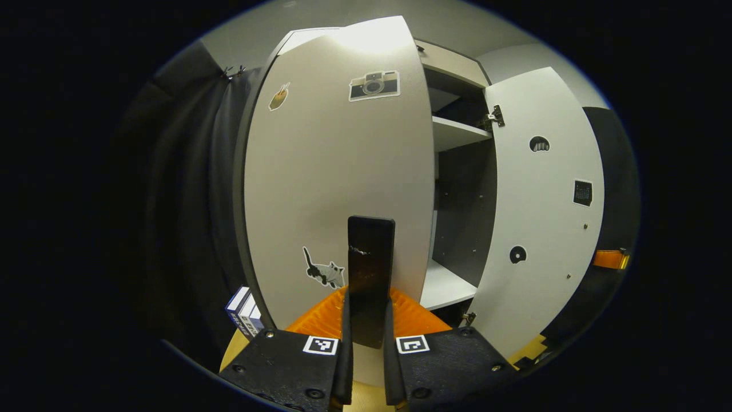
Euclidean distance the spot at (444, 260) to the shelves @ (458, 133) ... 44.8 cm
the shelves @ (458, 133) distance to camera ... 34.7 cm
farther from viewpoint the spot at (444, 260) vs the spot at (465, 284) ... The spot at (444, 260)
the spot at (350, 198)/the spot at (506, 285) farther from lens ... The spot at (506, 285)
the spot at (338, 334) z-depth ... 7.8 cm
camera distance difference the spot at (504, 302) vs the spot at (340, 115) ... 9.6 cm
distance from the spot at (506, 285) to the spot at (350, 198) ... 38.6 cm
